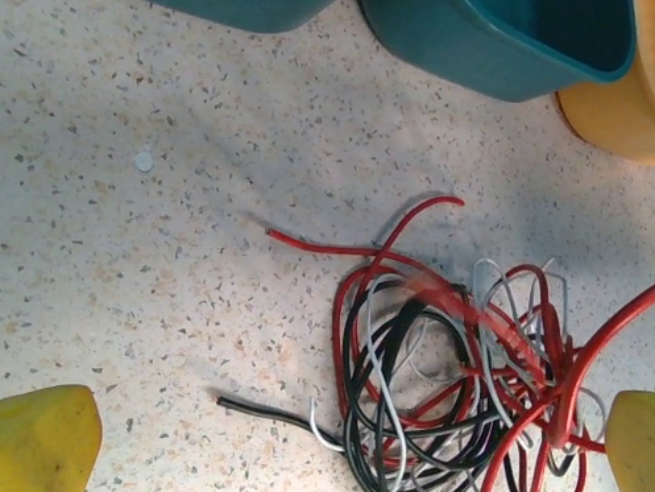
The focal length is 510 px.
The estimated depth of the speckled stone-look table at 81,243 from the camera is 179 millimeters.
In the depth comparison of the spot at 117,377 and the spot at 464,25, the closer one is the spot at 117,377.
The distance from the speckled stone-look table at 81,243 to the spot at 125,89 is 61 millimeters.
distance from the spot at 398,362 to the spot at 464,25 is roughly 156 millimeters
